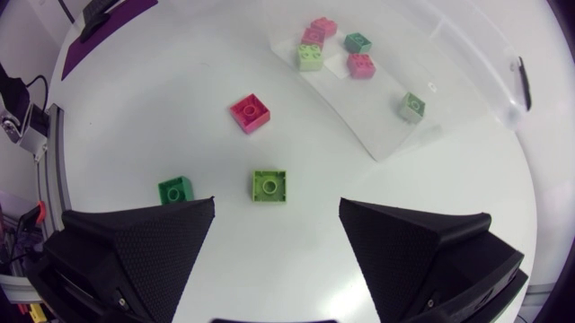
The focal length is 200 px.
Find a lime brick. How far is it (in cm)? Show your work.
Location: (269, 186)
Opposite edges: (252, 186), (285, 186)
Size in the image = 285 − 252 = 33 px
Physical size ≈ 3.2 cm
Distance from the camera = focal length × physical size / size in the image = 200 × 3.2 / 33 = 19.4 cm
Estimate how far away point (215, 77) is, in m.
0.26
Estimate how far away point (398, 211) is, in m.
0.06
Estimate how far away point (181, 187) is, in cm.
19.5
